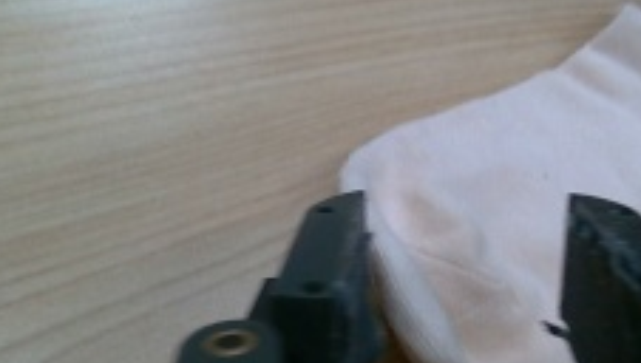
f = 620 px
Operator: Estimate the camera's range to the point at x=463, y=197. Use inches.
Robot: It's about 5.3 in away.
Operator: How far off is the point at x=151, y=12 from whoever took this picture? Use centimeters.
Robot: I'd estimate 16.0 cm.
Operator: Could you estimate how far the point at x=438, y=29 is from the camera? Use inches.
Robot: Roughly 7.1 in from the viewpoint.
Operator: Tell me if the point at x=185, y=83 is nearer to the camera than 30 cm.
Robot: yes
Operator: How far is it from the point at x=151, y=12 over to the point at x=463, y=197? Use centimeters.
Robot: 8.8 cm
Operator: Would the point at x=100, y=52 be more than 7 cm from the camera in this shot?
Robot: yes
